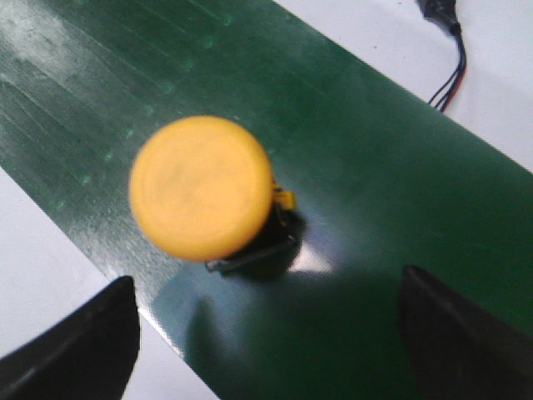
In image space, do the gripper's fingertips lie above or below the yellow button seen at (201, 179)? In the photo, the gripper's fingertips are below the yellow button seen at (201, 179).
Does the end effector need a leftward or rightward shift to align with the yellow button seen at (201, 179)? Left, judging by the image.
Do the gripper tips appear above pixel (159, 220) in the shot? No.
